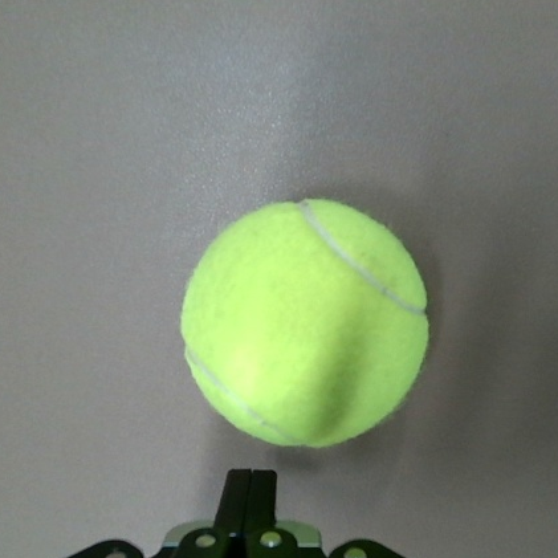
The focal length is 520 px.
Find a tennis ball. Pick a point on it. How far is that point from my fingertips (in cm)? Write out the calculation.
Where the fingertips would meet: at (250, 499), depth ≈ 16.4 cm
Tennis ball: at (306, 322), depth ≈ 10.7 cm
Forward = object depth - fingertip depth = 10.7 - 16.4 = -5.7 cm
Right of the fingertips ≈ 1.5 cm
Down from the fingertips ≈ -5.9 cm
Total distance = √(forward² + right² + down²) = √((-5.7)² + 1.5² + (-5.9)²) = 8.3 cm
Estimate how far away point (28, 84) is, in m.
0.159
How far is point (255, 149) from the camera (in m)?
0.154
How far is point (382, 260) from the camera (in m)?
0.112
